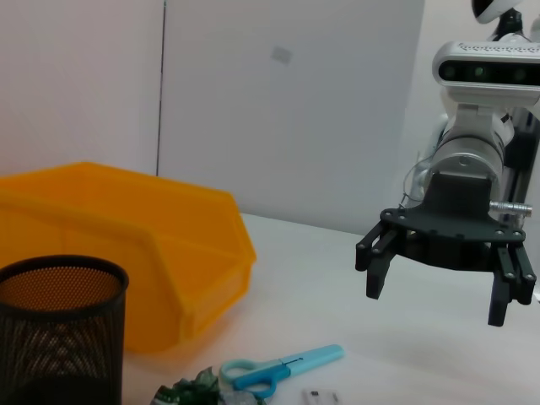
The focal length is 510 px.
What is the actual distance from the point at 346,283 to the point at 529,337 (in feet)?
0.66

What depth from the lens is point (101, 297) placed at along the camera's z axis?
14.15 inches

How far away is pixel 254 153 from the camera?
85.3cm

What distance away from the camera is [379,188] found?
81.7 cm

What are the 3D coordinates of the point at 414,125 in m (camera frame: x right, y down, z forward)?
(0.655, -0.348, 2.259)

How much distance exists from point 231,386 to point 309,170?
0.49 meters

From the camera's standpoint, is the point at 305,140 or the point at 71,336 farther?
the point at 305,140

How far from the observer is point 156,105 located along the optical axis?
33.81 inches

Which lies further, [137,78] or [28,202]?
[137,78]

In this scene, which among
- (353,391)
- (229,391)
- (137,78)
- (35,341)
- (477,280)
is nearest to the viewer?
(35,341)

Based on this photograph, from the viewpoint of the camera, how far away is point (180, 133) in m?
0.87

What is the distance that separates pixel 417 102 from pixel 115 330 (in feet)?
6.95

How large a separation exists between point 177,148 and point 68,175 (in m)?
0.35

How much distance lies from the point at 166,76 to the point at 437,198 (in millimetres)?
575

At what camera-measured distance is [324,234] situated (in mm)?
803

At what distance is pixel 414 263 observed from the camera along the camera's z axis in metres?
0.72

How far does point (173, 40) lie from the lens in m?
0.84

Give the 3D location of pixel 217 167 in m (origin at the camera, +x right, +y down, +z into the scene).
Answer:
(-0.081, -0.064, 0.874)

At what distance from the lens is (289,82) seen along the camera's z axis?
0.81m

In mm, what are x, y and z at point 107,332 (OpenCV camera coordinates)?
(-96, 78, 315)

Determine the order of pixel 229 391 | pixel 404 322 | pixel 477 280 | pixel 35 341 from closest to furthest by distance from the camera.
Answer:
1. pixel 35 341
2. pixel 229 391
3. pixel 404 322
4. pixel 477 280

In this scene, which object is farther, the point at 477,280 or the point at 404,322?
the point at 477,280

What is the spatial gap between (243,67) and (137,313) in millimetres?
516
